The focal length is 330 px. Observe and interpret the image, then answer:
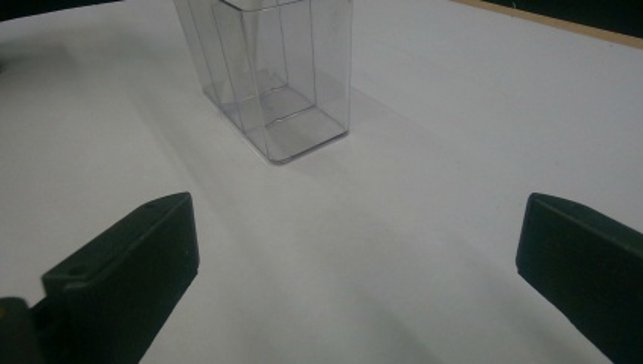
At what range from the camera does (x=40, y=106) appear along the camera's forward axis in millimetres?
261

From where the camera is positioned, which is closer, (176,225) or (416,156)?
(176,225)

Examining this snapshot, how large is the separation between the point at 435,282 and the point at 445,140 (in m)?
0.106

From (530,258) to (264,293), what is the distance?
0.098 metres

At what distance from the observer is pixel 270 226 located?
0.165m

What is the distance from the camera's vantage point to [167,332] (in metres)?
0.127

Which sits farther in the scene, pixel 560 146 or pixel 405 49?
pixel 405 49

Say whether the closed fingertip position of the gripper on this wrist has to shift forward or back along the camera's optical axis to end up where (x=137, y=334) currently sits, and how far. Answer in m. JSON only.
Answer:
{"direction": "back", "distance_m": 0.051}

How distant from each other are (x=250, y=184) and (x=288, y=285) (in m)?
0.069

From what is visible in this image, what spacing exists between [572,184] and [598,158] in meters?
0.035

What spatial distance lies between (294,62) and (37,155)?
18.2 centimetres

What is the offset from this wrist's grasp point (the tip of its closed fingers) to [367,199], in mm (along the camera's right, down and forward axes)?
(16, 3, 64)

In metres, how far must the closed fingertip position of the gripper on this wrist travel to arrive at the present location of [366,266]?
0.047

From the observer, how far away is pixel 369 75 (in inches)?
11.22

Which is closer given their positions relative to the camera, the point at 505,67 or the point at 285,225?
the point at 285,225

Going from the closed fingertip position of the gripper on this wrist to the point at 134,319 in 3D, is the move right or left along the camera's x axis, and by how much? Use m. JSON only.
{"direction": "left", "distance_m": 0.043}

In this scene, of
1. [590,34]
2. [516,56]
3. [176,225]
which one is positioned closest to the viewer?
[176,225]

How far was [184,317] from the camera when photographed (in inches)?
5.17

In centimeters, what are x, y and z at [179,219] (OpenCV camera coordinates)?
(-3.2, 0.9, 7.5)

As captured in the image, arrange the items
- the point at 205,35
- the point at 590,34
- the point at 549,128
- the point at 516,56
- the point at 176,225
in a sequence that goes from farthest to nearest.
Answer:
1. the point at 590,34
2. the point at 516,56
3. the point at 549,128
4. the point at 205,35
5. the point at 176,225

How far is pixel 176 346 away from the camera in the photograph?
0.405 feet

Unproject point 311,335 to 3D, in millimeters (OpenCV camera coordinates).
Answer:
(-4, 59, 125)

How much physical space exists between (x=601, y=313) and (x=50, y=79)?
39.9cm

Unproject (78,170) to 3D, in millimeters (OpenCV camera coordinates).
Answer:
(-149, -7, 201)

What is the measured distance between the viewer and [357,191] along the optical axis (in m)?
0.181

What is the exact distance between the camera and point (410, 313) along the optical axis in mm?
130

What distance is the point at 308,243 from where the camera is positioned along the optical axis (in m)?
0.156
